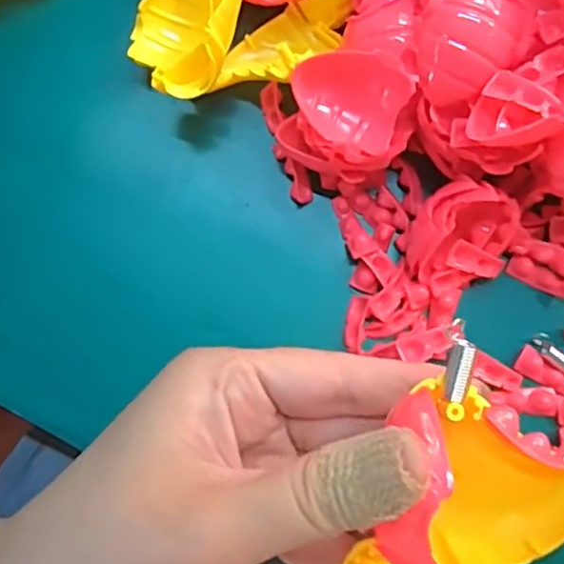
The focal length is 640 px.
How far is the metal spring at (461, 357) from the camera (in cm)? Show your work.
Edge pixels: (462, 320), (451, 403)
True size ≈ 2.3 cm
Size in the image = √((462 - 451)² + (403 - 320)²) = 84 px
Depth = focal length · true size / size in the image = 640 · 2.3 / 84 = 17.5 cm
